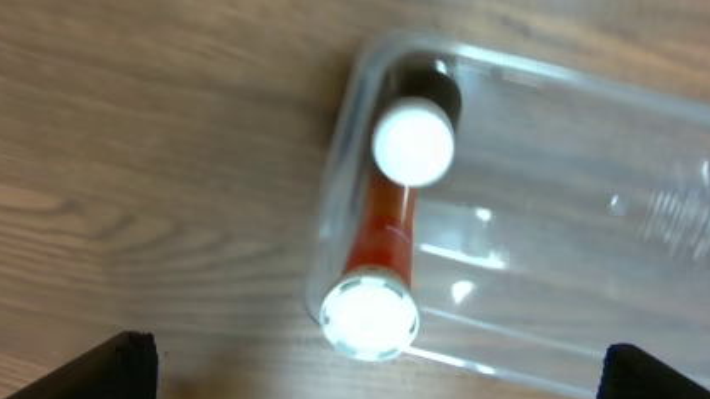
From where this photo was taken, how far away is the surface at [693, 56]? (in cm) Don't use digits.
Twenty-eight centimetres.

which one closer to camera, the surface at [101, 384] or the surface at [148, 162]?
The surface at [101, 384].

how far between the surface at [357, 320] and the surface at [101, 384]
(in cm) Don't use digits.
Twelve centimetres.

Depth of the surface at [396, 331] from the viewer? (in cm) Don't use digits.
Nineteen centimetres.

Check which of the surface at [357, 320] and the surface at [593, 286] is farther from the camera.
The surface at [593, 286].

